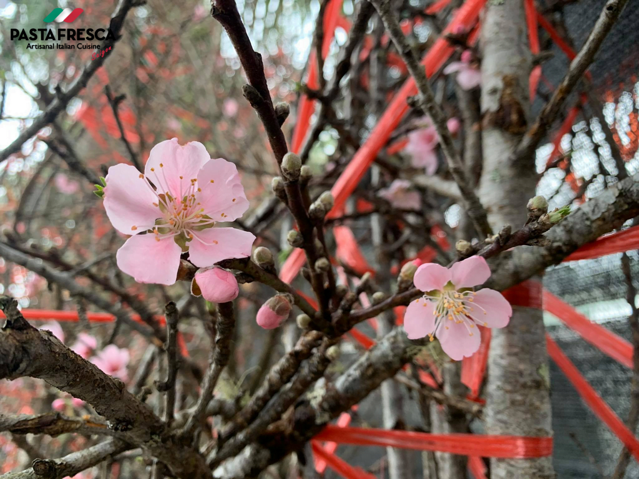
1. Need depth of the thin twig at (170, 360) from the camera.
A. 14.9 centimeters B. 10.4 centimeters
A
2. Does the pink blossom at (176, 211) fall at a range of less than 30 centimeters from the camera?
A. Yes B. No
A
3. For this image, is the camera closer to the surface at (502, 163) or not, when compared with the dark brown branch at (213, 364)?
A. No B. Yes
A
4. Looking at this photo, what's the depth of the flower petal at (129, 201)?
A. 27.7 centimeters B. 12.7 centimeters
B
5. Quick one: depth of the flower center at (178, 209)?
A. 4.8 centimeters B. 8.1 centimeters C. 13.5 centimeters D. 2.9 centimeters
C
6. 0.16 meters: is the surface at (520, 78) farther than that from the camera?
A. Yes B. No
A
